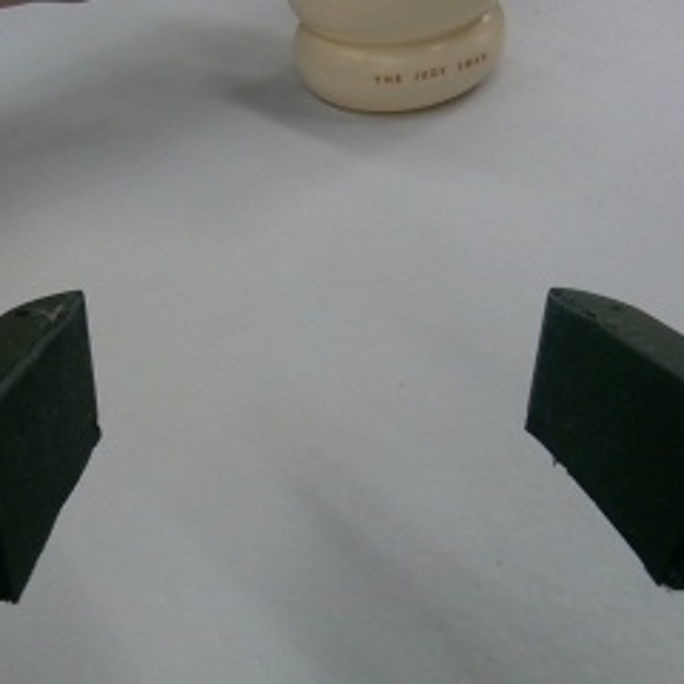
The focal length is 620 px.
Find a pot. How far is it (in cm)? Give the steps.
Location: (397, 52)
Edges: (297, 57), (497, 57)
Apparent span = 497 - 297 = 200 px
Real span: about 9.3 cm
Distance = focal length * real span / apparent span = 620 * 9.3 / 200 = 28.8 cm
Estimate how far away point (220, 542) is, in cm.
16.3
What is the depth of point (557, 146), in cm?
26.0
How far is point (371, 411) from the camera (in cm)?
18.4
